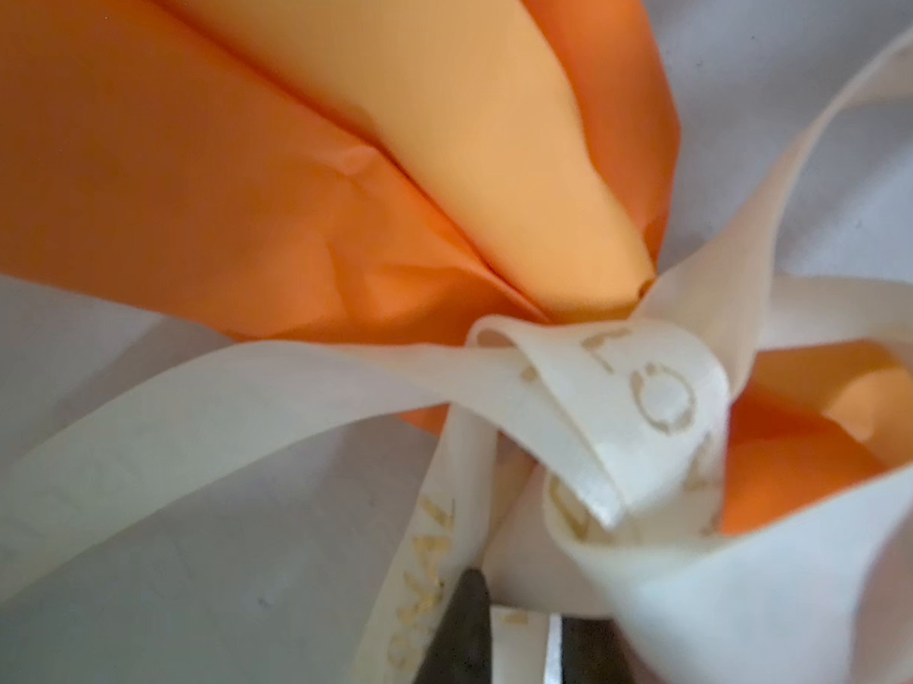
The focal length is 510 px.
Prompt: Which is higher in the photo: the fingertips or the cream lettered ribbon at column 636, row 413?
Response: the cream lettered ribbon at column 636, row 413

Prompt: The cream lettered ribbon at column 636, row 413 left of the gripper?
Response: no

